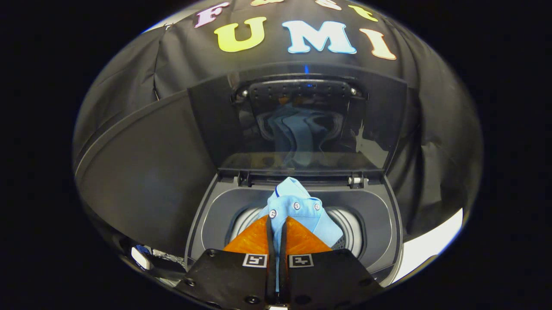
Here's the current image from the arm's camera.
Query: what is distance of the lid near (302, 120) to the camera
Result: 8.0 inches.
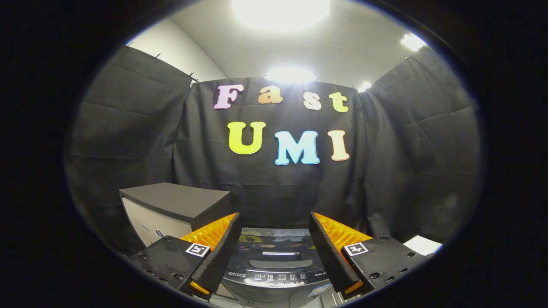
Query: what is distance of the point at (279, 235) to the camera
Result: 20.3 inches.
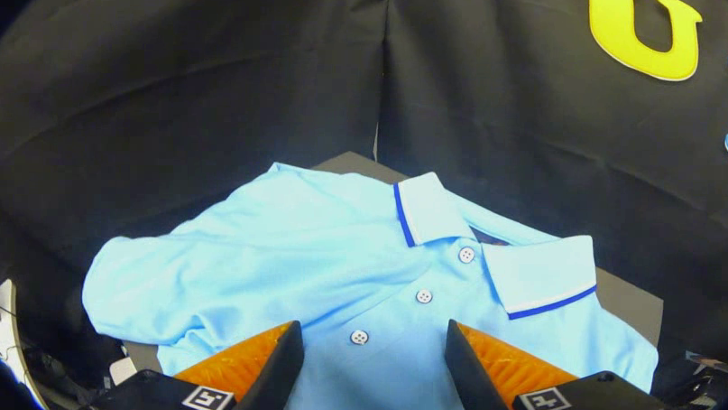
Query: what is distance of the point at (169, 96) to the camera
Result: 17.8 inches.
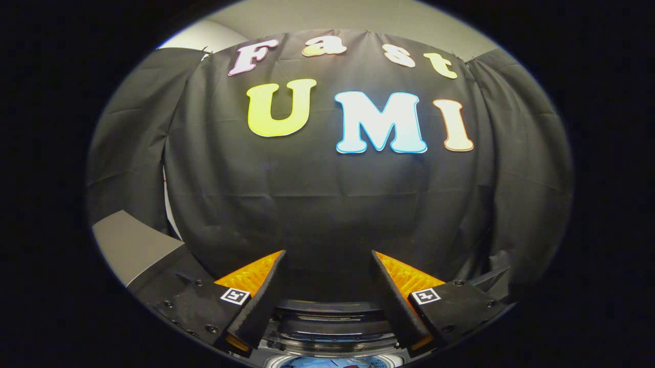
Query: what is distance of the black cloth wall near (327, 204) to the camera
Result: 25.4 inches.
